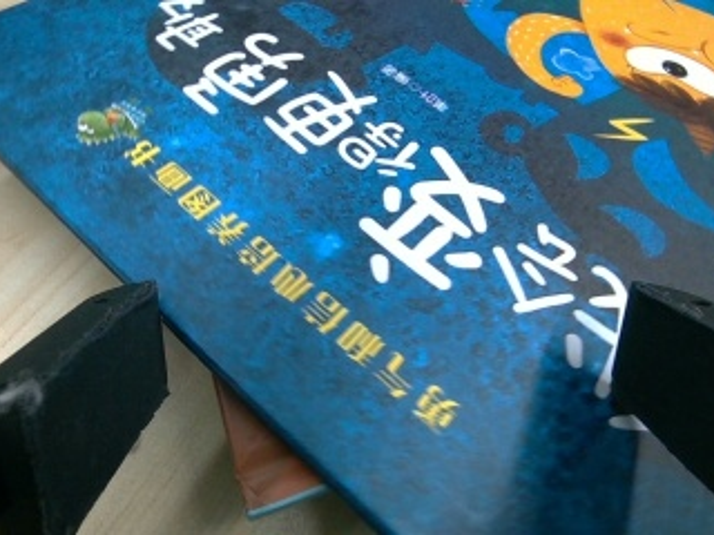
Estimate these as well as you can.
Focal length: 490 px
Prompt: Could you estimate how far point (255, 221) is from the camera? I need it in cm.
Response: Around 9.9 centimeters.

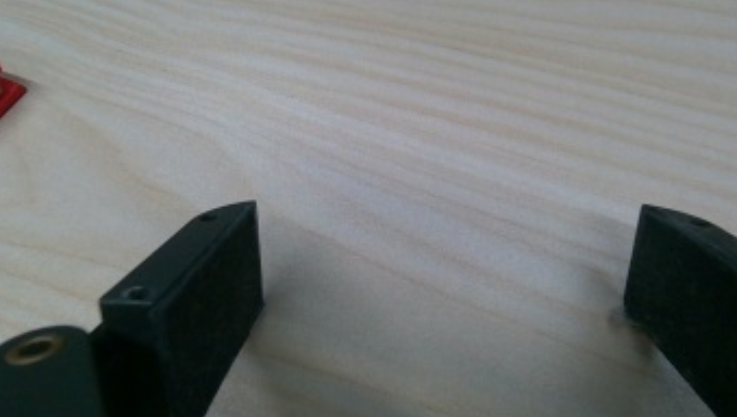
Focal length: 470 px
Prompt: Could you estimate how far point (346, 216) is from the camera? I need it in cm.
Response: Around 11.2 centimeters.

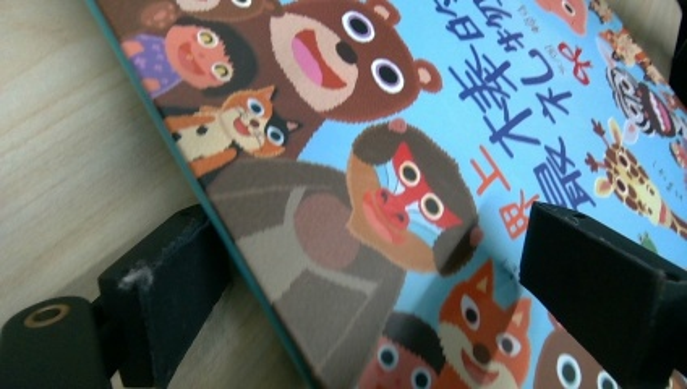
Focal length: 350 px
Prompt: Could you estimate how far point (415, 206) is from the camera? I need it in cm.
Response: Around 8.7 centimeters.

